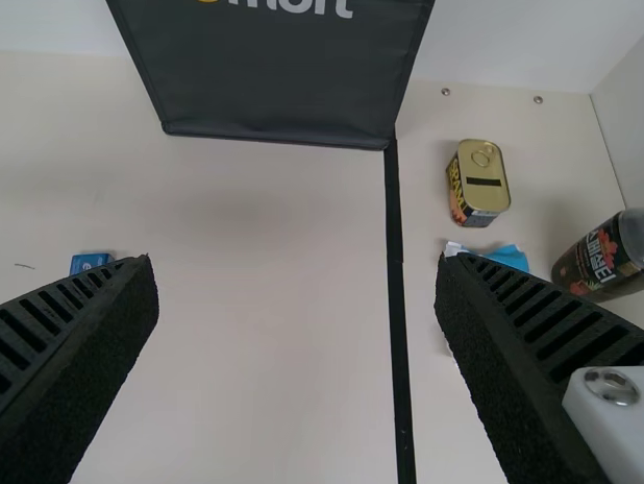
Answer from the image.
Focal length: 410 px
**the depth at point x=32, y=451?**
About 6.4 centimetres

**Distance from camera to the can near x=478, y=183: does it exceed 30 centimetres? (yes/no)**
Yes

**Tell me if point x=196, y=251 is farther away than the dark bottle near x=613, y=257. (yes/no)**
Yes

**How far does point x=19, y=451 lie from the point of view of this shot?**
About 6.3 centimetres

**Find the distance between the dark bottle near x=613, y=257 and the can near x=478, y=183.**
About 15.4 centimetres

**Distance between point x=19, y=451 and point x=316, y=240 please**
About 41.9 centimetres

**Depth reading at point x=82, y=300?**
About 9.1 centimetres

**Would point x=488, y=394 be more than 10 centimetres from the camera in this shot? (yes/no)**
No

